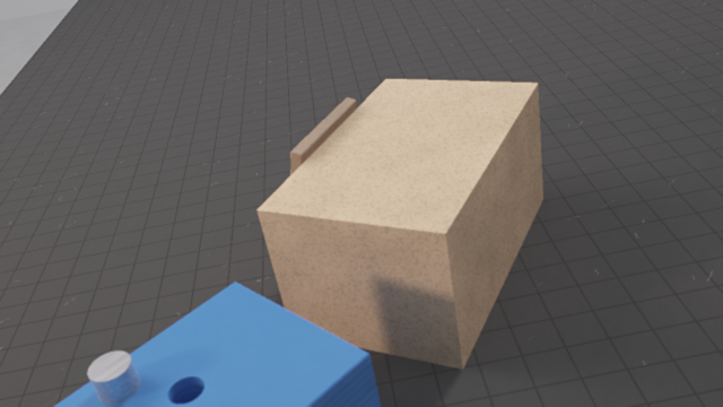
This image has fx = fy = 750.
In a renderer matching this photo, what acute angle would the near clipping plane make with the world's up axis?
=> 31°
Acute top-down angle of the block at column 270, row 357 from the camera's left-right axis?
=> 46°
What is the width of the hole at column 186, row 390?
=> 1.2 centimeters
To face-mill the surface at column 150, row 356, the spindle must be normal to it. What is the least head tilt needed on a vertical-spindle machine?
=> 0°
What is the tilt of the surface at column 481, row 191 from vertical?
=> 0°
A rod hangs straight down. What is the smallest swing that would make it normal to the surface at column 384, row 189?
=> 0°
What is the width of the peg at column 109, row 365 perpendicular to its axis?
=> 1.4 centimeters
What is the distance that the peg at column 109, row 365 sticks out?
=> 1.0 centimeters
